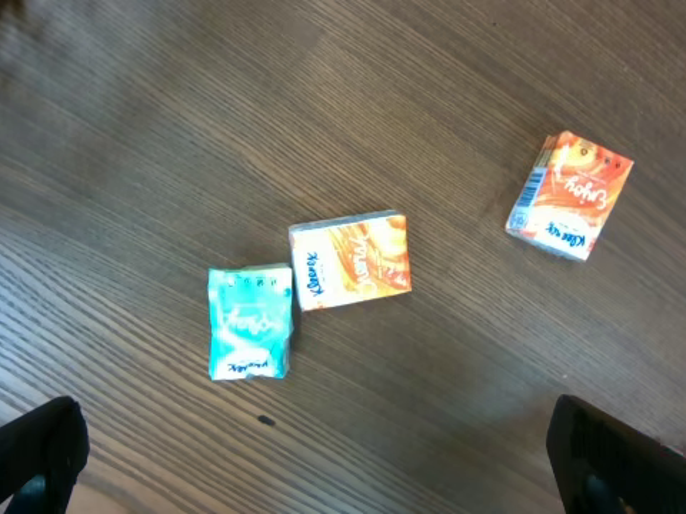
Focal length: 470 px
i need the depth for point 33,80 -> 10.4 inches
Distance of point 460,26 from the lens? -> 12.1 inches
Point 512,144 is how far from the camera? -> 12.9 inches
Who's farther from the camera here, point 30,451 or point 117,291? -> point 117,291
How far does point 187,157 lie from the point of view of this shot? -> 11.3 inches
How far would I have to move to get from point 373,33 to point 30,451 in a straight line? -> 11.5 inches
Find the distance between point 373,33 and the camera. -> 11.7 inches
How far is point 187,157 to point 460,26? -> 7.7 inches
